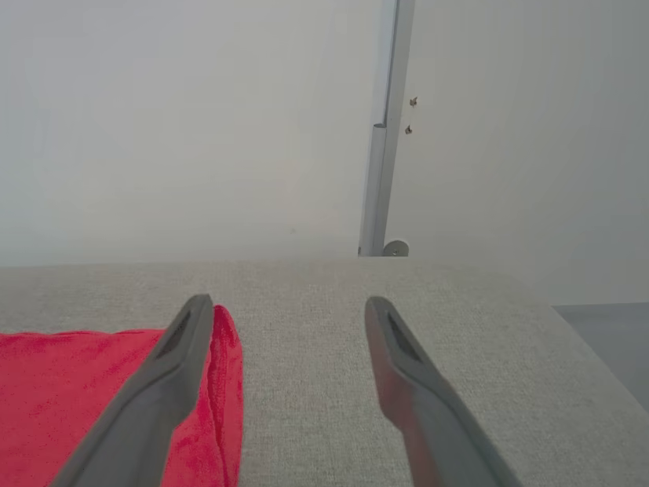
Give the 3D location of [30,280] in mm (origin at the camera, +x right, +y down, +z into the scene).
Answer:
(-280, 35, 339)

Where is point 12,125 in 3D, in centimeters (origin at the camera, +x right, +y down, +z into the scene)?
(-38.6, -14.7, 43.0)

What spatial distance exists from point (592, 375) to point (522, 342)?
0.047m

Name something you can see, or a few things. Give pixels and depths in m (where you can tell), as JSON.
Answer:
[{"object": "metal post", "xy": [392, 115]}, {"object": "hem", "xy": [220, 397], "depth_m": 0.235}]

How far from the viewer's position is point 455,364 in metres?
0.282

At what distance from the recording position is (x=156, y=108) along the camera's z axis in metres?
0.451

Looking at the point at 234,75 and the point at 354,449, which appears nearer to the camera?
the point at 354,449

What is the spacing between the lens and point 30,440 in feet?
0.668

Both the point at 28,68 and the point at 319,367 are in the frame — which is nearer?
the point at 319,367

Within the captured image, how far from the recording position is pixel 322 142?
0.506 metres

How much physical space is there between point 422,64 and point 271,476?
1.519 feet

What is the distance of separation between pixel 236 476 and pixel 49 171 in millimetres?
462

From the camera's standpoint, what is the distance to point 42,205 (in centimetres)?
48.2

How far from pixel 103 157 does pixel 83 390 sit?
337mm

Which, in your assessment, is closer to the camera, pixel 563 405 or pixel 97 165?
pixel 563 405

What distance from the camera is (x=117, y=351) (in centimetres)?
26.2

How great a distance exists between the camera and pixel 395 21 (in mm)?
455

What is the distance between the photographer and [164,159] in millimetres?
481
